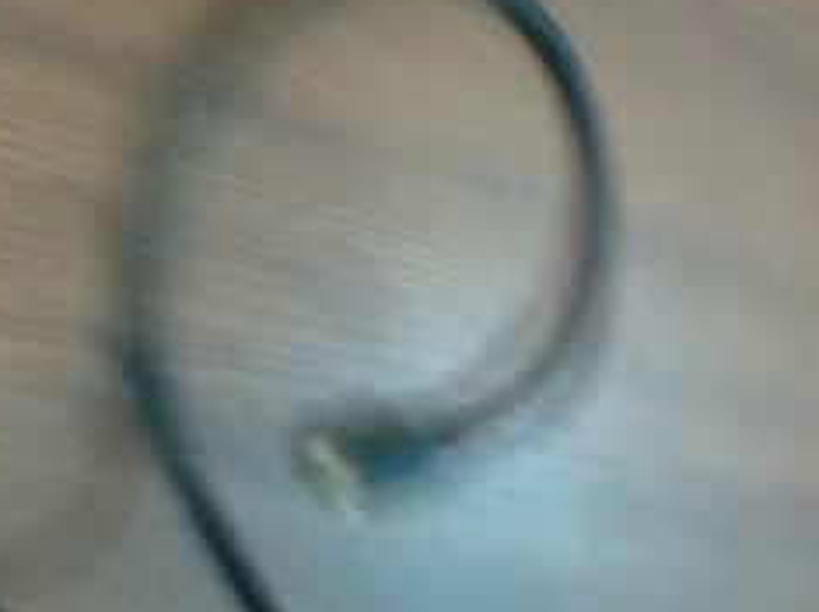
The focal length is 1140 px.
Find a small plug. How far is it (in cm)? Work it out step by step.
Position in the image: (372, 449)
Edge pixels: (353, 411), (396, 492)
Size in pixels = sqrt((396 - 353)**2 + (492 - 411)**2) = 92 px
Actual size ~ 2.1 cm
Distance from the camera = focal length * actual size / size in pixels = 1140 * 2.1 / 92 = 26.0 cm
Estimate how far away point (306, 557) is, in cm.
23.7
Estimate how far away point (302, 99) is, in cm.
22.4
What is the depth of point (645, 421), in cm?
28.7
